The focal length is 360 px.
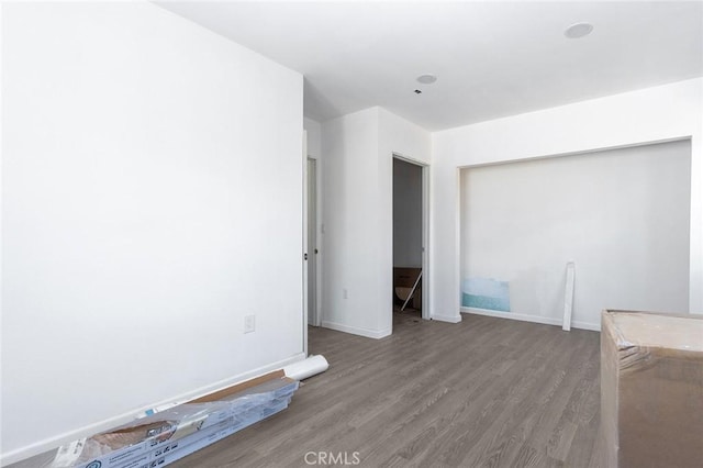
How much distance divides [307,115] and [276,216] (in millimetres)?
1877

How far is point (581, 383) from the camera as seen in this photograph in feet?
9.05

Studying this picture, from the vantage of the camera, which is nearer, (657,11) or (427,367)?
(657,11)

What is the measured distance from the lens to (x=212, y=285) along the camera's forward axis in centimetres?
255

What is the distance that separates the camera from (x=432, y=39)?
104 inches

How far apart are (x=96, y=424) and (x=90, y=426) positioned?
3 cm

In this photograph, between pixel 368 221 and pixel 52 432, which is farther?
pixel 368 221

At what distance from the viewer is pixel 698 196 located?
3.16 m

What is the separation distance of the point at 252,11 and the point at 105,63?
3.09ft

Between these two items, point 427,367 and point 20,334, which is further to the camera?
point 427,367

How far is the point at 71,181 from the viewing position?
194 centimetres

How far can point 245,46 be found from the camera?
2775 mm

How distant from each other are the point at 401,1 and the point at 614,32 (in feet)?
5.23

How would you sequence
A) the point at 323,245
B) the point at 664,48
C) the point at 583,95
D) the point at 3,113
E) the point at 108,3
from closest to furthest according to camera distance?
1. the point at 3,113
2. the point at 108,3
3. the point at 664,48
4. the point at 583,95
5. the point at 323,245

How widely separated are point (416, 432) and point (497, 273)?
3.46 meters

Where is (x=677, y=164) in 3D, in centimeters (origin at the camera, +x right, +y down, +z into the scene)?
(346, -74, 379)

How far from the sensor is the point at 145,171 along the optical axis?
7.29 feet

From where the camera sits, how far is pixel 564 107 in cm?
396

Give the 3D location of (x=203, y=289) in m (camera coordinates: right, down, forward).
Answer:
(-1.04, 0.39, 2.50)

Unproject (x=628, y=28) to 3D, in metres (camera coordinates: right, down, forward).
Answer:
(1.93, -1.44, 2.49)

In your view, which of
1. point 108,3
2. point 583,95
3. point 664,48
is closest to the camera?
point 108,3

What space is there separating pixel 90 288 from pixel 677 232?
5.24 meters

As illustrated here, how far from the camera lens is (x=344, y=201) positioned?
430 centimetres
